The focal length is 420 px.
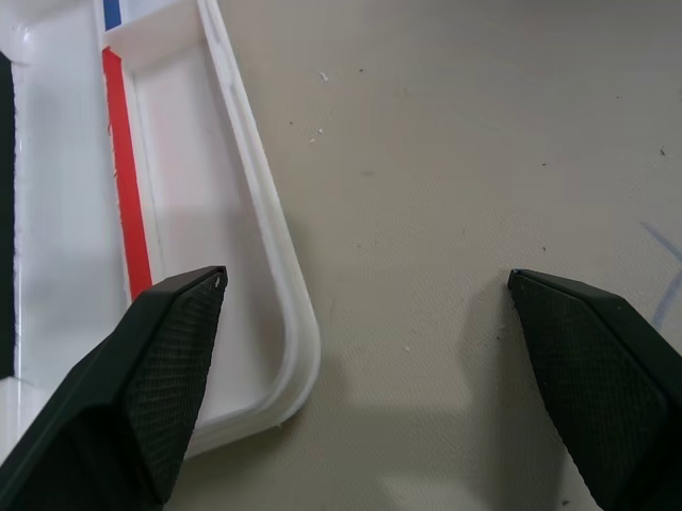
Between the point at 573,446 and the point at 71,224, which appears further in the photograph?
the point at 71,224

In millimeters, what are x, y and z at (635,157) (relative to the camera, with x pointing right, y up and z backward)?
(76, 26, -107)

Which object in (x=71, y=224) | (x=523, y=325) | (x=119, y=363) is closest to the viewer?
(x=119, y=363)

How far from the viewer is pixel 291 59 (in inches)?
5.84

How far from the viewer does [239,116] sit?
0.389ft

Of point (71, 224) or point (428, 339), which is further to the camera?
point (71, 224)

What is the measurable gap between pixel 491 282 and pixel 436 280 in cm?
1.3

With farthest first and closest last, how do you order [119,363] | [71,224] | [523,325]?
[71,224] → [523,325] → [119,363]

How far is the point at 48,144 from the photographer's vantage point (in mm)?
164

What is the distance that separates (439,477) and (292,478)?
33mm

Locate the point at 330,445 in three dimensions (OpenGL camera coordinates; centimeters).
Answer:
(-0.2, -4.4, -9.7)

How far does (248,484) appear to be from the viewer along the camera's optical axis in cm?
9.7

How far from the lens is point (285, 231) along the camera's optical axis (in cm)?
11.1

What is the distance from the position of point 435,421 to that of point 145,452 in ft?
0.20

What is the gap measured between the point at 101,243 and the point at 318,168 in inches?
2.98

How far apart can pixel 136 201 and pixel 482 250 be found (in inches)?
4.20

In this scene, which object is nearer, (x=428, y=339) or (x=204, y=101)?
(x=428, y=339)

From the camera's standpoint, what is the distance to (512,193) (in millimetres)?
110

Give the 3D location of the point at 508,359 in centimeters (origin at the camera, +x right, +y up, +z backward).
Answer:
(3.9, -2.4, -9.7)

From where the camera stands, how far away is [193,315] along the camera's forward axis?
82mm

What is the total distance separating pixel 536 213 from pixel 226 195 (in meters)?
0.09

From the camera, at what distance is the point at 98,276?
13.1cm

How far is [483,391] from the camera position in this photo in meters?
0.10
